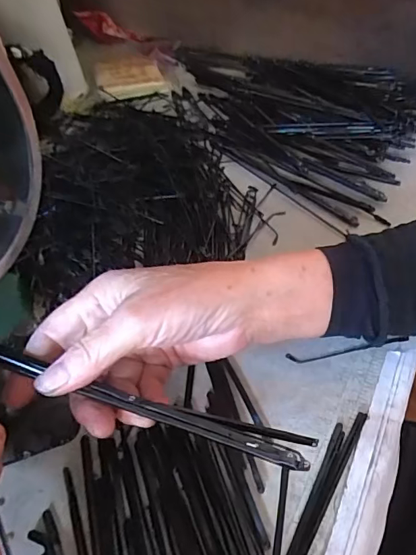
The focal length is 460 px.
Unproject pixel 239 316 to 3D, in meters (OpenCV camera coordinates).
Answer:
(0.019, 0.022, 0.254)

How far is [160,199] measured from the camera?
1.395ft

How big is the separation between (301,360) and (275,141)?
0.254m

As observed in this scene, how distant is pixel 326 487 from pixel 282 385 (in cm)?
7.2

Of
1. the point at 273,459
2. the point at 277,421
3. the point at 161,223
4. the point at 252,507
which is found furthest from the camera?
the point at 161,223

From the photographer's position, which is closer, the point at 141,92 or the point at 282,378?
the point at 282,378

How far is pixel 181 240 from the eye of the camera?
1.295ft

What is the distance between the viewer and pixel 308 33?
58.4cm

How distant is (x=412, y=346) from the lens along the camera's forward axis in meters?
0.296

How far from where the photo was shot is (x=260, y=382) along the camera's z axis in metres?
0.297

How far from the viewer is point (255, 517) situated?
0.793 ft

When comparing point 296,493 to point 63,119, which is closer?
point 296,493

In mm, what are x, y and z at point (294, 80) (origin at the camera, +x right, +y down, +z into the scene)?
(104, -221, 538)

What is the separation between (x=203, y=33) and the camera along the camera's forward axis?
0.659 meters

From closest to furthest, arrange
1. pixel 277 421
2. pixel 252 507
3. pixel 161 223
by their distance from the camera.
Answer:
pixel 252 507 < pixel 277 421 < pixel 161 223

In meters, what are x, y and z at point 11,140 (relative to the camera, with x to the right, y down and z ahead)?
(-0.089, -0.064, 0.262)

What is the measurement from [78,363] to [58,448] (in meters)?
0.078

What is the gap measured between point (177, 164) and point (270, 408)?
264mm

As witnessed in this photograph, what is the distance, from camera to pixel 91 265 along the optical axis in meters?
0.395

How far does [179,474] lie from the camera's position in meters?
0.263

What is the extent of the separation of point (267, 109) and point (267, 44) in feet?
0.554

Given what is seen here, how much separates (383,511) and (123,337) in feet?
0.548

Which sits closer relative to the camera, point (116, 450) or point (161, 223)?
point (116, 450)
